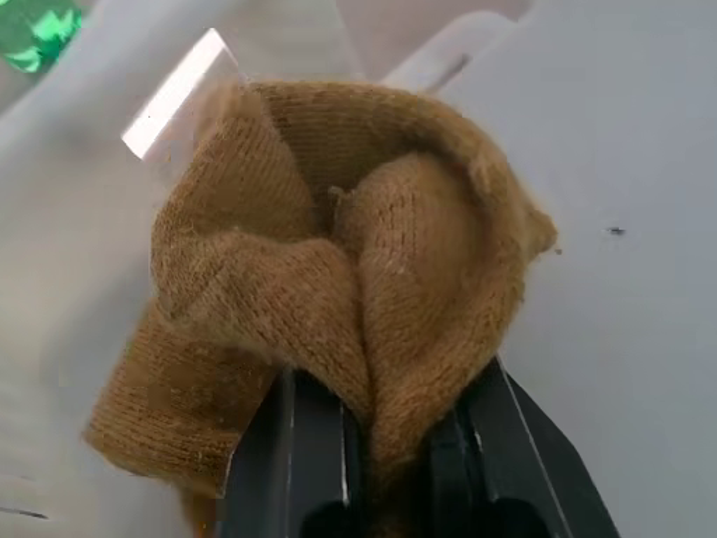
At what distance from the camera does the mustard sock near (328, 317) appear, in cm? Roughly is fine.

7 cm.

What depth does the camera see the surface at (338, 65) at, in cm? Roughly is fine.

18 cm.

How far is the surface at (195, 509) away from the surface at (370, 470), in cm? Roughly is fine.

6 cm.

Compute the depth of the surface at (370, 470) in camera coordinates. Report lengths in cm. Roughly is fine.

6 cm.

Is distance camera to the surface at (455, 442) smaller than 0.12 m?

Yes.

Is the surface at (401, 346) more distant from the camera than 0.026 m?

Yes.

